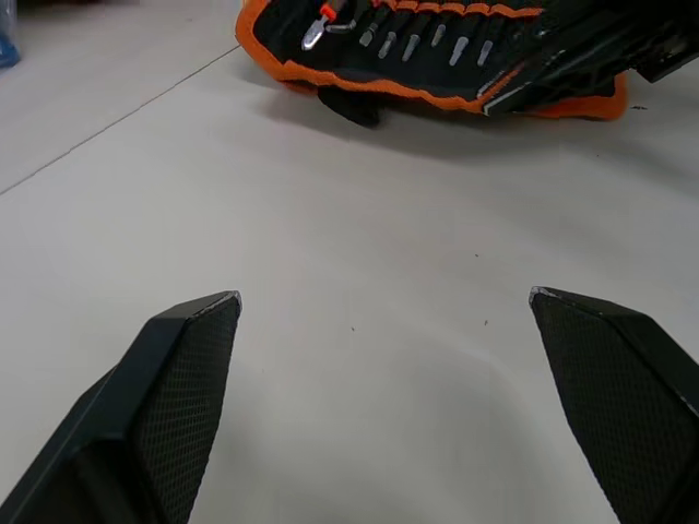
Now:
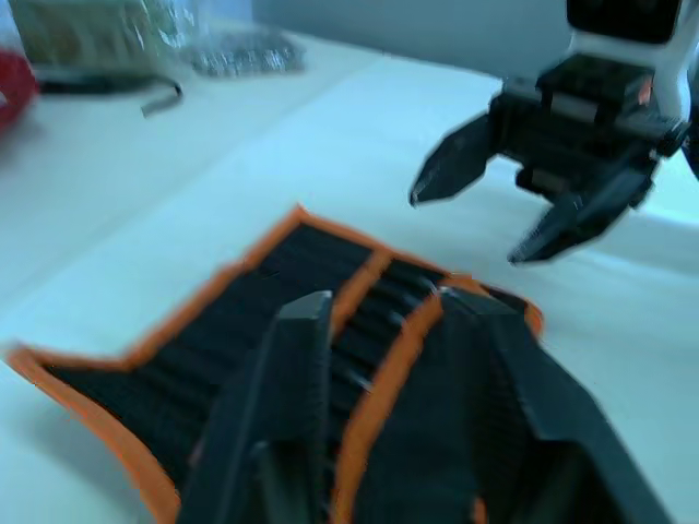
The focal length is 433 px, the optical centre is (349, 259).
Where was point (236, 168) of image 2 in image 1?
out of view
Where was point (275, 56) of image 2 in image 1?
out of view
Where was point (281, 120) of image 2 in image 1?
out of view
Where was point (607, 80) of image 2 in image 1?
out of view
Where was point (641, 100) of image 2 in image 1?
out of view
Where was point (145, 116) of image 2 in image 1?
out of view
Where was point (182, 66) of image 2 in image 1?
out of view
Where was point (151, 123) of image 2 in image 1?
out of view
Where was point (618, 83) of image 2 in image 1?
out of view
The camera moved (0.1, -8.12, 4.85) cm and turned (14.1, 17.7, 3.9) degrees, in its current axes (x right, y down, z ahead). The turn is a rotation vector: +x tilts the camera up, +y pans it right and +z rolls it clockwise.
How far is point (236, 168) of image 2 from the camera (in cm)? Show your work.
Match in image 1: out of view, so can't triangulate
Depth by eye ≈ 35.1 cm
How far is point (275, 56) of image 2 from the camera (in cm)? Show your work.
Match in image 1: out of view, so can't triangulate
Depth by eye ≈ 54.9 cm
